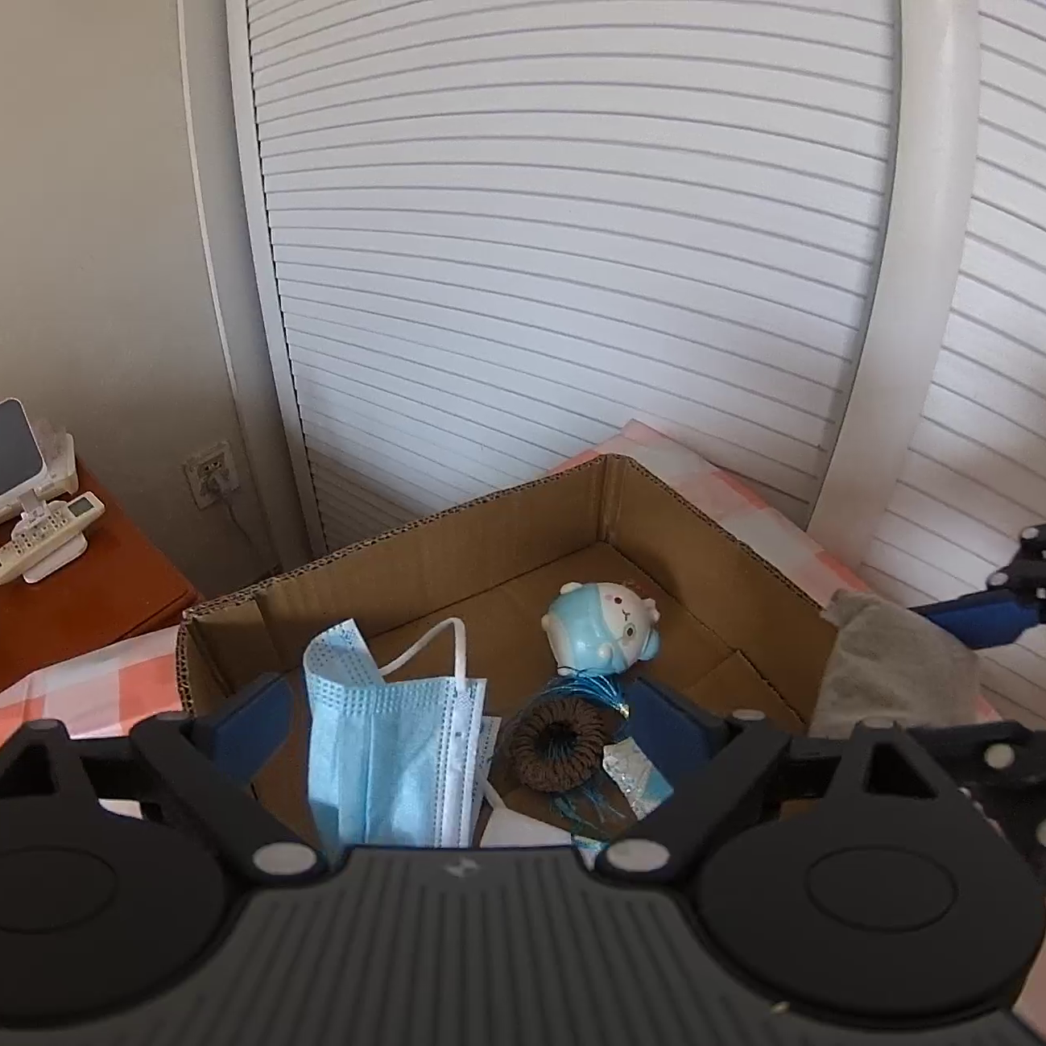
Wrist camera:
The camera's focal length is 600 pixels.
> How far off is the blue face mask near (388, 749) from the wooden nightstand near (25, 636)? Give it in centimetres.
39.4 centimetres
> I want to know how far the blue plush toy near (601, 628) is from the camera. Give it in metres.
0.261 metres
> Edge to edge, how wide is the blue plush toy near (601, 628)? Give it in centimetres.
5.5 centimetres
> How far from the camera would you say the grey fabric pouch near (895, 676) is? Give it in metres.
0.128 metres
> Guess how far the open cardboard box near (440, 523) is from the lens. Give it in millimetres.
297 millimetres
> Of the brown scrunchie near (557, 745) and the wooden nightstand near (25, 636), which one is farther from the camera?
The wooden nightstand
